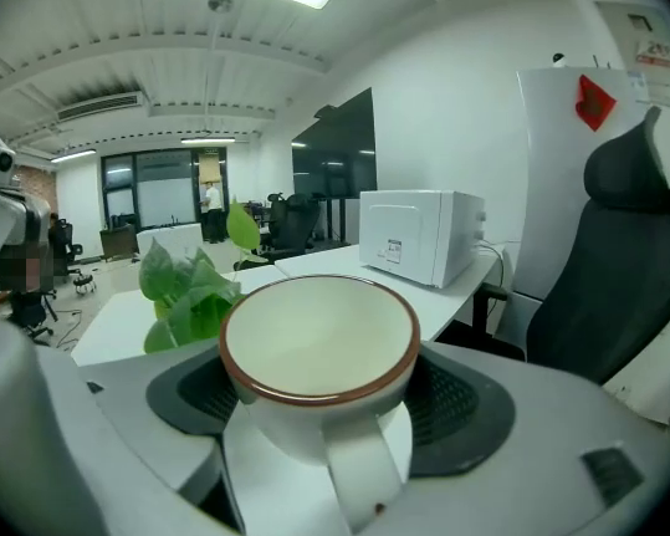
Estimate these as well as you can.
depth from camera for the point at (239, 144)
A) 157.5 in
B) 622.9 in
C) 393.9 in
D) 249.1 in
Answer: A
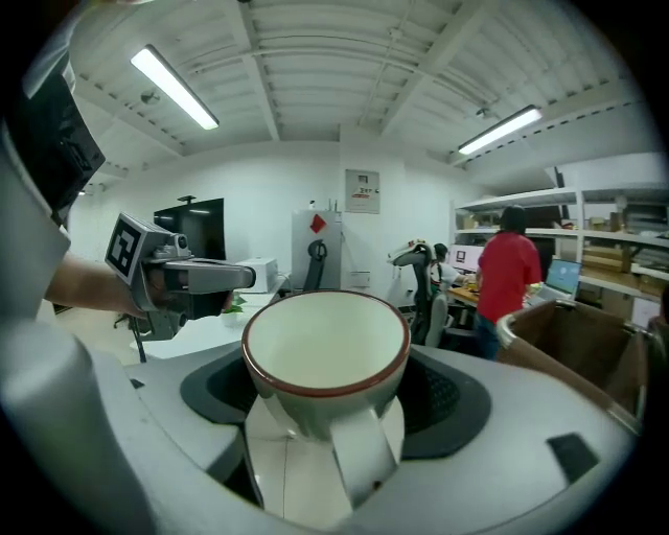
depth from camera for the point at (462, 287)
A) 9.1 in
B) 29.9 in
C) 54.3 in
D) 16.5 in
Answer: C
